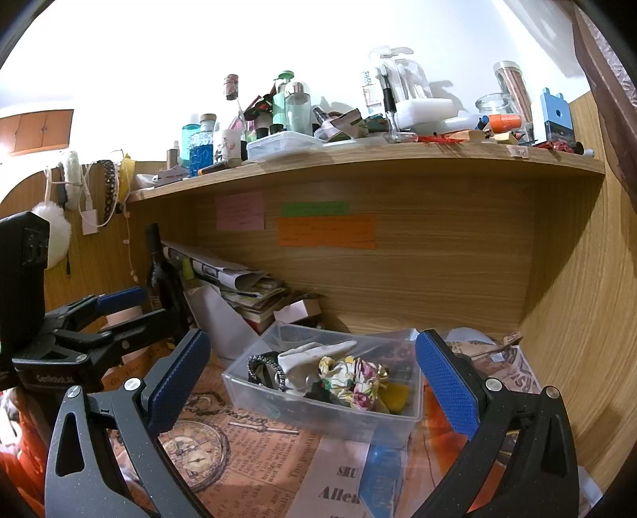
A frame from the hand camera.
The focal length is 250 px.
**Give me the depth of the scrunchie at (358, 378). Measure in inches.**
Approximately 10.2 inches.

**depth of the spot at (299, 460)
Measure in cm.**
Approximately 22.9 centimetres.

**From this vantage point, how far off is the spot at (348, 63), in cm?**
It's 37.3 centimetres away.

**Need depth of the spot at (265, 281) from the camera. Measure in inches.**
The spot at (265, 281) sits about 20.9 inches away.

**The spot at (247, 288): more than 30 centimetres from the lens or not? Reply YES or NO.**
YES

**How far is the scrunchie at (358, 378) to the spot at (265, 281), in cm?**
I get 32.7 centimetres.

